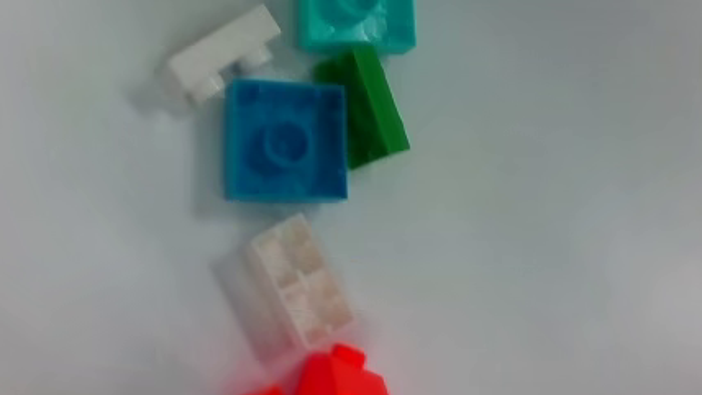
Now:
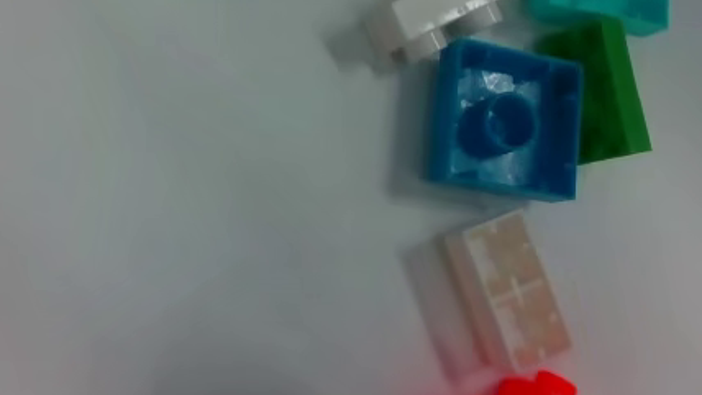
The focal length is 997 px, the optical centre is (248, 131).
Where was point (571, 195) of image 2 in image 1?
[345, 196]
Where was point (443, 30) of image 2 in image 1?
[223, 73]
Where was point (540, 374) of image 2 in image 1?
[335, 347]
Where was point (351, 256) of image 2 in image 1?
[166, 271]
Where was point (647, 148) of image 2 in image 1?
[405, 148]
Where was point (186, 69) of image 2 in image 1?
[5, 135]
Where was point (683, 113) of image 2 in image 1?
[444, 114]
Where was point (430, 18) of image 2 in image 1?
[208, 66]
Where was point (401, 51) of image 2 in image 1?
[189, 95]
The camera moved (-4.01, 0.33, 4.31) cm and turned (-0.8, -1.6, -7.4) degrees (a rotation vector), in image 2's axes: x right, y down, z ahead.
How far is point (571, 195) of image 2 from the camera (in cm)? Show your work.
Same point in image 1: (345, 196)
Lens distortion: small
Without the rotation = (345, 196) rotated by (0.8, 1.6, 7.4) degrees = (365, 196)
Disparity in x = 365 - 571 = -206 px
Pixels from centre = 365 - 248 = 117 px
Depth = (focal length * move right - pixels from centre * move ahead) / disparity = (997 * (-4.01) - 117 * 4.31) / (-206) = (-3997.97 - 504.27) / (-206) = -4502.24 / (-206) = 21.9 cm
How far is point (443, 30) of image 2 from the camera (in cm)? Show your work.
Same point in image 1: (223, 73)
Lens distortion: small
Without the rotation = (223, 73) rotated by (0.8, 1.6, 7.4) degrees = (259, 58)
Disparity in x = 259 - 443 = -184 px
Pixels from centre = 259 - 248 = 11 px
Depth = (focal length * move right - pixels from centre * move ahead) / disparity = (997 * (-4.01) - 11 * 4.31) / (-184) = (-3997.97 - 47.41) / (-184) = -4045.38 / (-184) = 22.0 cm
